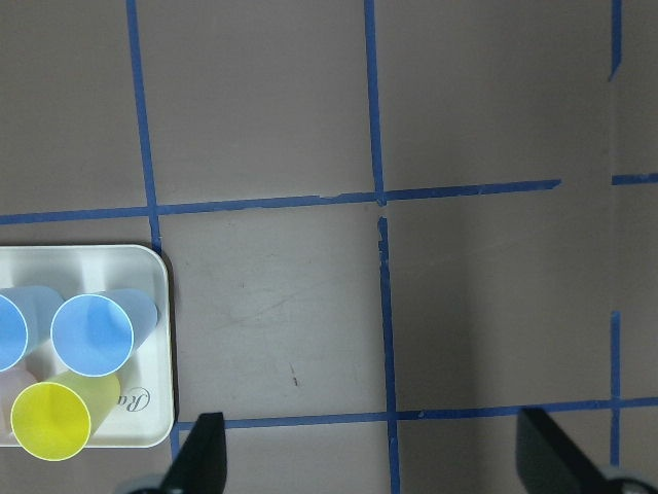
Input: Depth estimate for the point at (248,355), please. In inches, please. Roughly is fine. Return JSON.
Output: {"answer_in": 20}
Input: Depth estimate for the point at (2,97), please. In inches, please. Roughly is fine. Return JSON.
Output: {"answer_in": 19}
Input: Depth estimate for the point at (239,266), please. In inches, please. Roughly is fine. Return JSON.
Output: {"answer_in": 20}
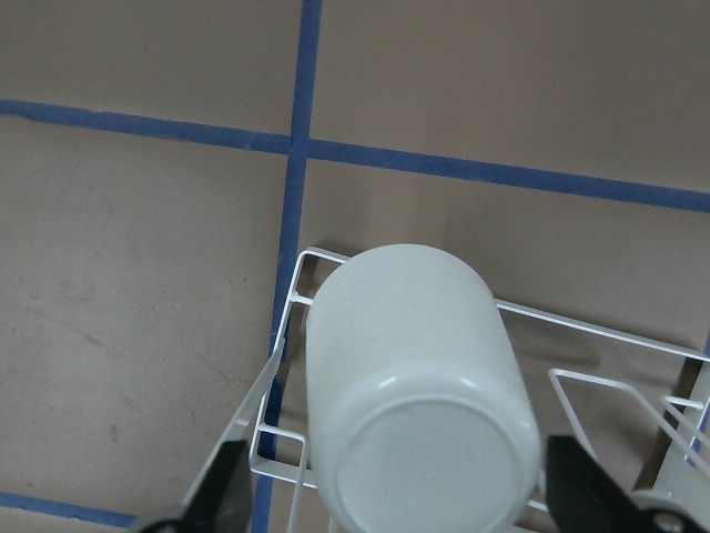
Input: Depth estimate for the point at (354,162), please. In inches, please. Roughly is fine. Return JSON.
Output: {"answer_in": 11}
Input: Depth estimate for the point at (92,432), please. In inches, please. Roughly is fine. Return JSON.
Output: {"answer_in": 12}
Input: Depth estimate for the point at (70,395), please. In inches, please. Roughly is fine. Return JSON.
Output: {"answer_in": 12}
